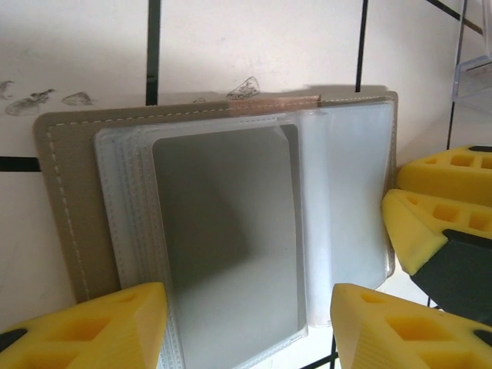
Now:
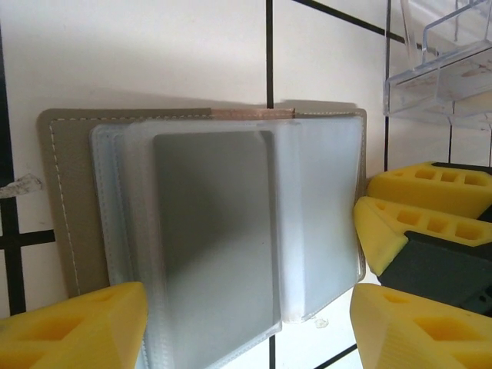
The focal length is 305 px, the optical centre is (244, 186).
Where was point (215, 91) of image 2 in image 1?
[315, 56]
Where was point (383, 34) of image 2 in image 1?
[459, 18]
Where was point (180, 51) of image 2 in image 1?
[291, 14]
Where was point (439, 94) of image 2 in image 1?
out of view
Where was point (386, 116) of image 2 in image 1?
[453, 101]
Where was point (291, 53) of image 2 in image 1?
[379, 28]
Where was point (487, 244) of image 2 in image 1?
out of view
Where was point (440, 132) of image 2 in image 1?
out of view
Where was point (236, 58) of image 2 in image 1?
[334, 27]
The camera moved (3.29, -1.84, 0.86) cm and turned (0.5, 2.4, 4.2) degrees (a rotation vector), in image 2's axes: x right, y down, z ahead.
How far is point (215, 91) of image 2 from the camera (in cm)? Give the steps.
Match in image 1: (315, 56)
Lens distortion: small
Without the rotation = (315, 56) rotated by (-0.5, -2.4, -4.2) degrees = (292, 56)
Shift in x = 292 − 215 = 77 px
Pixels from centre = 292 − 244 = 48 px
Depth = (focal length × move right − pixels from centre × move ahead) ÷ shift = (305 × 3.29 − 48 × 0.86) ÷ 77 = (1003.45 − 41.28) ÷ 77 = 962.17 ÷ 77 = 12.5 cm
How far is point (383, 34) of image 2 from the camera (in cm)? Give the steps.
Match in image 1: (459, 18)
Lens distortion: small
Without the rotation = (459, 18) rotated by (-0.5, -2.4, -4.2) degrees = (427, 12)
Shift in x = 427 − 383 = 44 px
Pixels from centre = 427 − 244 = 183 px
Depth = (focal length × move right − pixels from centre × move ahead) ÷ shift = (305 × 3.29 − 183 × 0.86) ÷ 44 = (1003.45 − 157.38) ÷ 44 = 846.07 ÷ 44 = 19.2 cm
